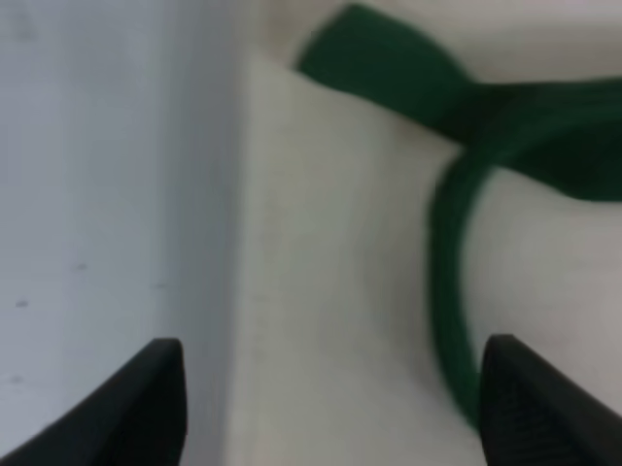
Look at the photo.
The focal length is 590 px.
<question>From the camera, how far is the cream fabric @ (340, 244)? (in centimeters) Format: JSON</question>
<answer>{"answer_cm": 26.0}</answer>
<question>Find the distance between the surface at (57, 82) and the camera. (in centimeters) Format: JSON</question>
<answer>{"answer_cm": 26.2}</answer>
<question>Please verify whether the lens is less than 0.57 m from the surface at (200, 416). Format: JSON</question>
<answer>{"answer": true}</answer>
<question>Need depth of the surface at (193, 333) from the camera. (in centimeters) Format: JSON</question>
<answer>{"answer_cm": 28.0}</answer>
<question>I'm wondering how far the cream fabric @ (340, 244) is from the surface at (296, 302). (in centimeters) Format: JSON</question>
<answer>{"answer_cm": 3.5}</answer>
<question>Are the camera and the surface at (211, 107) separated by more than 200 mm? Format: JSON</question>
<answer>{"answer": true}</answer>
